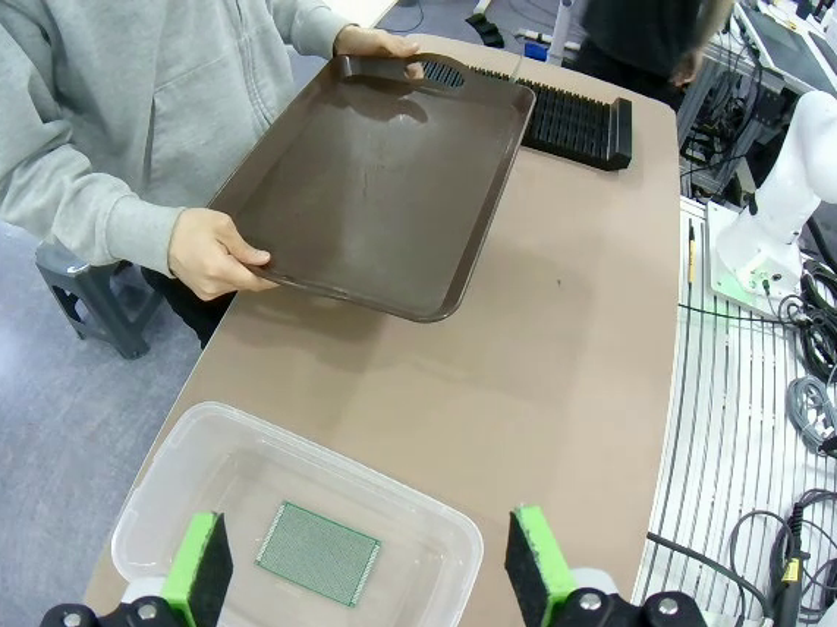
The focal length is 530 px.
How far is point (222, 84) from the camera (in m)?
0.584
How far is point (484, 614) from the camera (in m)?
0.510
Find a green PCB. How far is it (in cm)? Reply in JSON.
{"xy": [320, 551], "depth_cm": 54.5}
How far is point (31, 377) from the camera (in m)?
1.578
